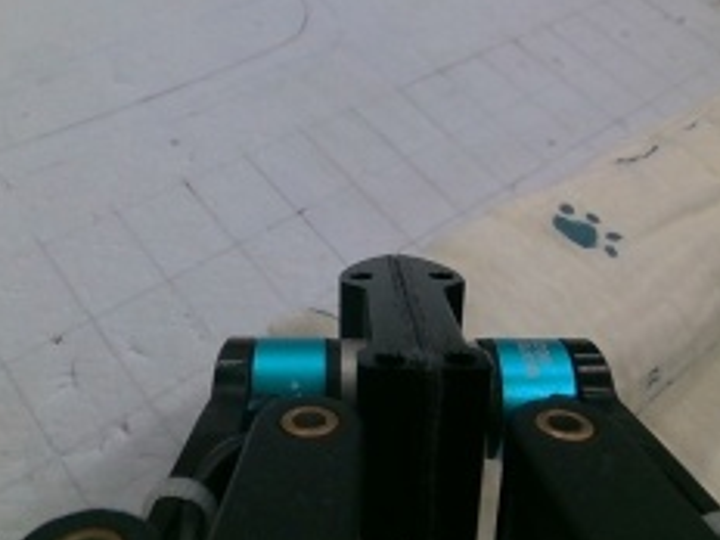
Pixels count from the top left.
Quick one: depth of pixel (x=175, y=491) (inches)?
Looking through the camera, pixel (x=175, y=491) is about 2.6 in away.

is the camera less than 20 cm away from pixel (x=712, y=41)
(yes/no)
No.

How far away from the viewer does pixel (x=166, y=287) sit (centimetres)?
From the lens, pixel (x=166, y=287) is about 15.5 cm away.

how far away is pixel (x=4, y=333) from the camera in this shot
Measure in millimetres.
In camera coordinates, pixel (x=4, y=333) has a depth of 139 mm.

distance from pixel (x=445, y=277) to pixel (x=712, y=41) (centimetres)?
From pixel (x=445, y=277) to pixel (x=712, y=41) it is 24.2 cm.

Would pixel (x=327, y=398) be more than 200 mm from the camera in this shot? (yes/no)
No.

